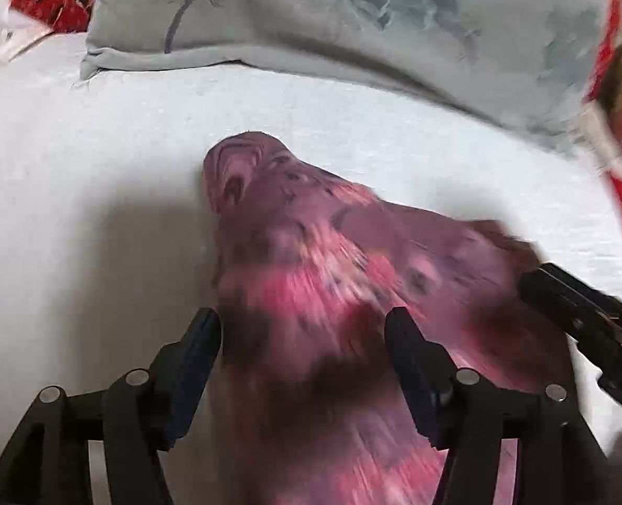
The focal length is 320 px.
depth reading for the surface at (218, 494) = 115 mm
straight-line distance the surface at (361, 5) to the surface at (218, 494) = 325 mm
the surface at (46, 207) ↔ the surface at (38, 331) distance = 83 mm
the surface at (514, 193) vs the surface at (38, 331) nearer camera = the surface at (38, 331)
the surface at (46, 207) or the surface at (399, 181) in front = the surface at (46, 207)
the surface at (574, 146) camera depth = 300 mm
